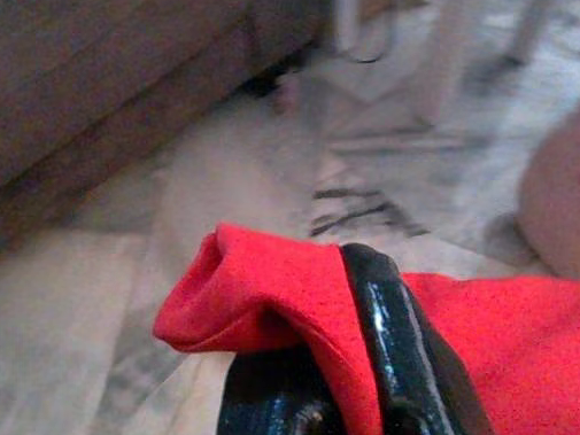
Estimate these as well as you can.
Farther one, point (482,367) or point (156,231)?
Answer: point (156,231)
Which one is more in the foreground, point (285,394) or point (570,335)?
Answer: point (285,394)
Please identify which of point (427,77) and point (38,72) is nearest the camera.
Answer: point (38,72)
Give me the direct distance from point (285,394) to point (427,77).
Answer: approximately 87.1 cm
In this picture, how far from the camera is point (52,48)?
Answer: approximately 56.9 cm
